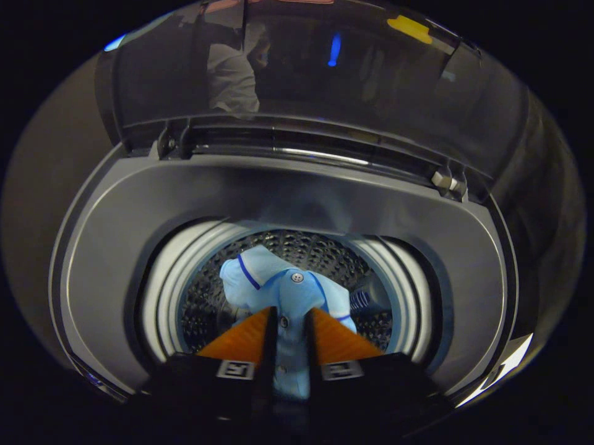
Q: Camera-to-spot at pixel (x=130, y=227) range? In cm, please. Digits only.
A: 14
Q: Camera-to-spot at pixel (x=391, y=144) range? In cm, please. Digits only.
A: 15
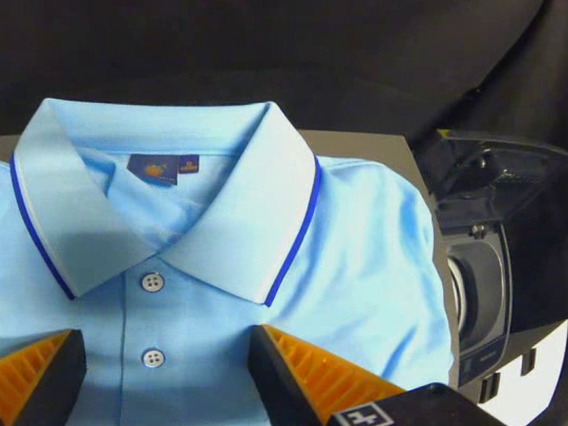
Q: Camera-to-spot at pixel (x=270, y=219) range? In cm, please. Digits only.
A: 16
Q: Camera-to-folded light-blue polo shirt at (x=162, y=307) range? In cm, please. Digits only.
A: 14
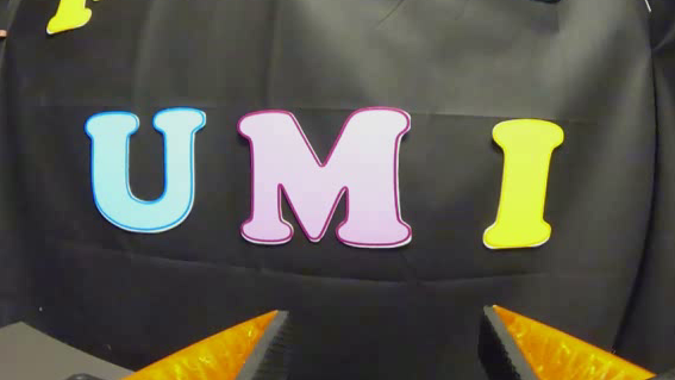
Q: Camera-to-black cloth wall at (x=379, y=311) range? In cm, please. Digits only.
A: 80
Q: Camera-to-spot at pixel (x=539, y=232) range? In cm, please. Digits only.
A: 75
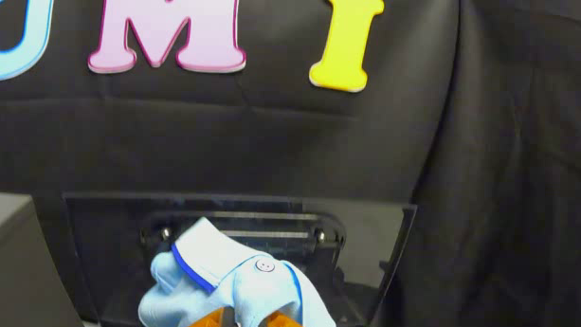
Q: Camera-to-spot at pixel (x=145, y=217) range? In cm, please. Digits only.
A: 27
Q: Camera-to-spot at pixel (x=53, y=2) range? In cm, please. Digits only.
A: 48
